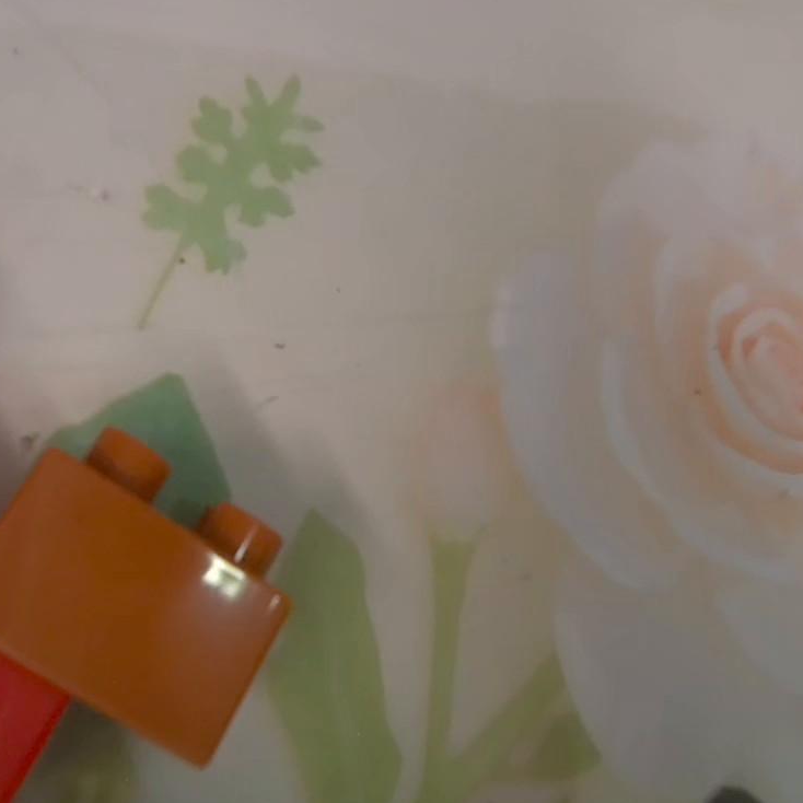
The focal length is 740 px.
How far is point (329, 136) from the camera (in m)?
0.126
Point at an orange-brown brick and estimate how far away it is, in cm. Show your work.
Location: (135, 608)
Edges: (8, 510), (260, 661)
Span in the image = √((260 - 8)² + (661 - 510)²) = 294 px
Actual span ≈ 3.3 cm
Distance = focal length · actual span / span in the image = 740 · 3.3 / 294 = 8.3 cm
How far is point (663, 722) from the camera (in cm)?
12.8
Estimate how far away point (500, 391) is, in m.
0.129
